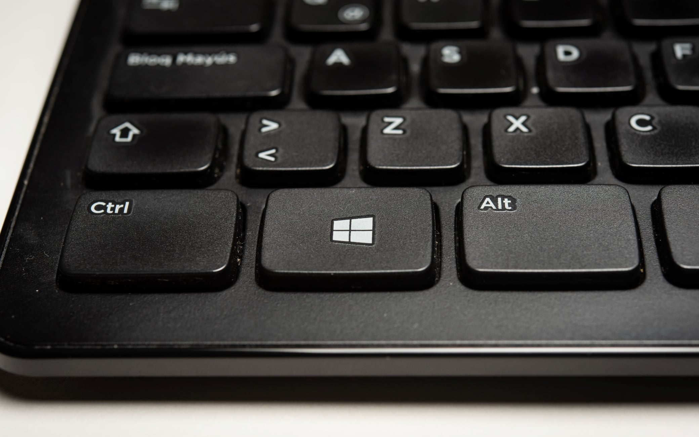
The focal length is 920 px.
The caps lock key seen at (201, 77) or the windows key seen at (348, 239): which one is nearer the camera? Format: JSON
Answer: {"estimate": "windows key"}
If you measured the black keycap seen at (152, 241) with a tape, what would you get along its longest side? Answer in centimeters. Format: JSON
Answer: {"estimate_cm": 2.6}
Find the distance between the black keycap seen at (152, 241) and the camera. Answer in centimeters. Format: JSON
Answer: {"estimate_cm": 13.4}
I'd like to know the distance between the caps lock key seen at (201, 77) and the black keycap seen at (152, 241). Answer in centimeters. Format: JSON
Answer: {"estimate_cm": 3.4}
